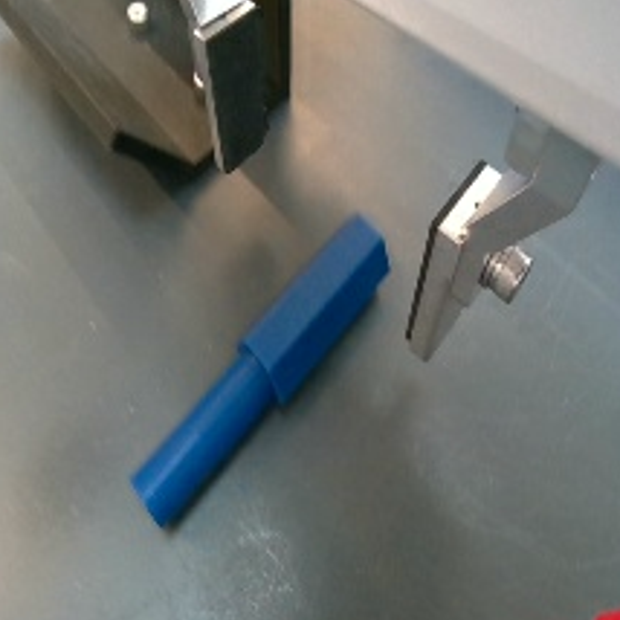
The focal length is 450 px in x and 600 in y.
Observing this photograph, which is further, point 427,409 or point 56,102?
point 56,102

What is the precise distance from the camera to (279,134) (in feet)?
0.67

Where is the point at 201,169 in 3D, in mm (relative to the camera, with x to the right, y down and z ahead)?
(-47, -45, 194)

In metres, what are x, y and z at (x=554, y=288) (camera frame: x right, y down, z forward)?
(0.095, -0.006, 0.177)

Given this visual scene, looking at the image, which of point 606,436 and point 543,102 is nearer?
point 543,102

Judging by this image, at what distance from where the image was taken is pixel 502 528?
5.54 inches

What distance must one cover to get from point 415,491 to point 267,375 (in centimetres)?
5.5

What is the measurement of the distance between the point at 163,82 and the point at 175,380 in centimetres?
11.0

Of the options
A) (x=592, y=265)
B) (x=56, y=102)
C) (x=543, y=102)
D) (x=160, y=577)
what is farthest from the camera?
(x=56, y=102)

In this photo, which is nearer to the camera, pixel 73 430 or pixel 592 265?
pixel 73 430

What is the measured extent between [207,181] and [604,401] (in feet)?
0.54

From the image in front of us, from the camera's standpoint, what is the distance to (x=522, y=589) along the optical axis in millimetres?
134

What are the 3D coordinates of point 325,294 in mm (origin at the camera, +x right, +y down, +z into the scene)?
(5, -4, 148)

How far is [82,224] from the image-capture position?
0.18 metres

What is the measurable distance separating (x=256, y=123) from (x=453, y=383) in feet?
0.35

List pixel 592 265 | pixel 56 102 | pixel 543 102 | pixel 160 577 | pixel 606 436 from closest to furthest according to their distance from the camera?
pixel 543 102, pixel 160 577, pixel 606 436, pixel 592 265, pixel 56 102

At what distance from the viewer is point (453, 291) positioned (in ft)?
0.38

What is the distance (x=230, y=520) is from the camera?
0.457 ft

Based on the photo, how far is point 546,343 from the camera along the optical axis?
167 mm

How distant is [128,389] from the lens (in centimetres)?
15.5

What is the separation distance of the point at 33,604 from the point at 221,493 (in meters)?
0.06

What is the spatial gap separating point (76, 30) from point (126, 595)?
19.7 cm

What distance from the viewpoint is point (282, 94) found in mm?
209
